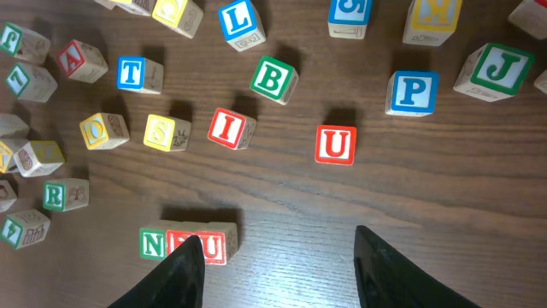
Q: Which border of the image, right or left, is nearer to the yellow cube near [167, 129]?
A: Left
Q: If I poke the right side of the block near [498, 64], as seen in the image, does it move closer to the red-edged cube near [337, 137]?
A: Yes
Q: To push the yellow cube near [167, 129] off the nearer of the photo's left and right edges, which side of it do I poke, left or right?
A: Right
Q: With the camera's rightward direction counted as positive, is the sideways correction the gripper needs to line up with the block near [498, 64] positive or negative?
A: Positive
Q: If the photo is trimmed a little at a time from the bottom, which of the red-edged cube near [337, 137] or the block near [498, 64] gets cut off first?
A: The red-edged cube
